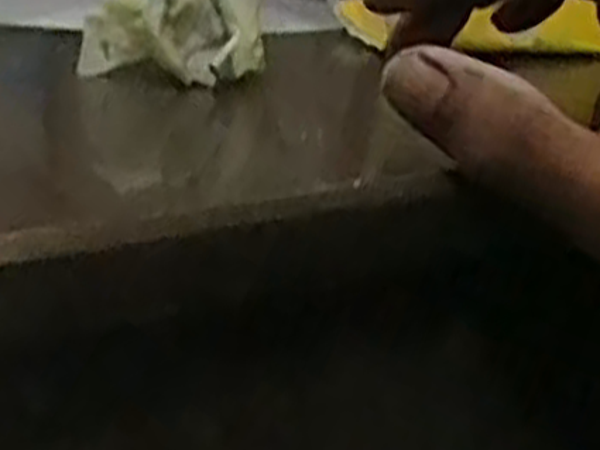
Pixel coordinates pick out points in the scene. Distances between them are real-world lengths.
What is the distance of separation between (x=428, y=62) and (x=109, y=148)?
130 mm

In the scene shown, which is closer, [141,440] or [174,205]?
[141,440]

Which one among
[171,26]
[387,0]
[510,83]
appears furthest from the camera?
[171,26]

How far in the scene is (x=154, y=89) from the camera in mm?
325

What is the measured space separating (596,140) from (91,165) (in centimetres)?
16.0

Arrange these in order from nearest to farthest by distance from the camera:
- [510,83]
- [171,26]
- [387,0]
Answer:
1. [510,83]
2. [387,0]
3. [171,26]

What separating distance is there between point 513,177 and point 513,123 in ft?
0.04

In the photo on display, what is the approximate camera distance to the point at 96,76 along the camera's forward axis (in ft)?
1.08

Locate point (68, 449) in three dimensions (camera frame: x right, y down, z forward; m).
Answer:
(-0.049, 0.048, 0.238)

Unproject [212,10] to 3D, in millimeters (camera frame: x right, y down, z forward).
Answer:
(-25, -62, 319)

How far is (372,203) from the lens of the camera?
0.23m

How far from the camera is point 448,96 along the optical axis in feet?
0.77

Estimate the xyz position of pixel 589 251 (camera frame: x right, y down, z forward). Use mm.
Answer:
(67, 6, 252)

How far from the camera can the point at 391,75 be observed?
0.24m

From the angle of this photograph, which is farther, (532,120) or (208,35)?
(208,35)

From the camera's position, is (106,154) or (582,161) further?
(106,154)

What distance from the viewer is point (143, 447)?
250 mm

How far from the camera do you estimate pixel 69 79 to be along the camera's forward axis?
33.1cm

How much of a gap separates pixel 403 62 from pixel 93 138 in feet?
0.42

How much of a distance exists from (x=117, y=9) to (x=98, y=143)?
1.71 inches

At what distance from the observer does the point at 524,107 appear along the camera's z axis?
0.759 feet

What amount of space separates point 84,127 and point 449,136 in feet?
0.45

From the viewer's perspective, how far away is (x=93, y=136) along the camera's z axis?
33.3cm
